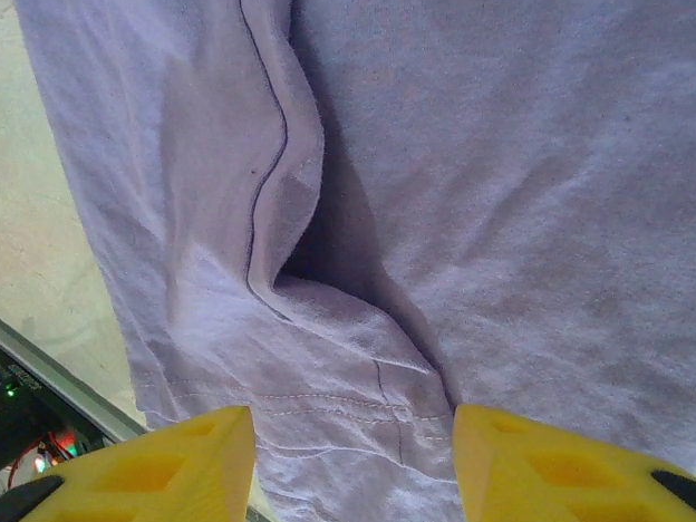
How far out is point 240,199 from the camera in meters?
0.114

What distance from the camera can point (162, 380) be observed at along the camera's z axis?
21.0cm

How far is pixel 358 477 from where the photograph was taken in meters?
0.162

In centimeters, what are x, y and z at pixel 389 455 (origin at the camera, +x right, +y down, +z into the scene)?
(1.4, 6.4, 14.4)

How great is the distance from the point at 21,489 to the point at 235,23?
0.108 m

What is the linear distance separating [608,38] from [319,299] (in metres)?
0.081

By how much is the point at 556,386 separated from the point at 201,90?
12.6 centimetres

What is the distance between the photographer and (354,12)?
100 millimetres

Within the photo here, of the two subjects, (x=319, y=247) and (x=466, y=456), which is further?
(x=319, y=247)

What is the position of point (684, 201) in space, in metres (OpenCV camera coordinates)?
(0.062, -0.011, 0.080)

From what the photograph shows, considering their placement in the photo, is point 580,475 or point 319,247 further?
point 319,247

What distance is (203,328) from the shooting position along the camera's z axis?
172 mm

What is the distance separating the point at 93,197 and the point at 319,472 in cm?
14.7

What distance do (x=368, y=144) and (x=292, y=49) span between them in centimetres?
2.9

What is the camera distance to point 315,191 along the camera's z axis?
10.9 cm

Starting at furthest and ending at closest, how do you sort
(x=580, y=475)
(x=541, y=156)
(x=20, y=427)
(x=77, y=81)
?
1. (x=20, y=427)
2. (x=77, y=81)
3. (x=541, y=156)
4. (x=580, y=475)

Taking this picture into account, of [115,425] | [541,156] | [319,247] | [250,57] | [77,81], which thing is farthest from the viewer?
[115,425]

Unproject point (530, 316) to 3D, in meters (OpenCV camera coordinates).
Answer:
(0.044, 0.013, 0.105)

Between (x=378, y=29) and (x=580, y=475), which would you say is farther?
(x=378, y=29)

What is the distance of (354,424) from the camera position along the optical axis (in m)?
0.148

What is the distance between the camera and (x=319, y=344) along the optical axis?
0.141m

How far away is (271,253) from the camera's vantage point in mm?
106

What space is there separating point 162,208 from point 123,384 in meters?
0.159
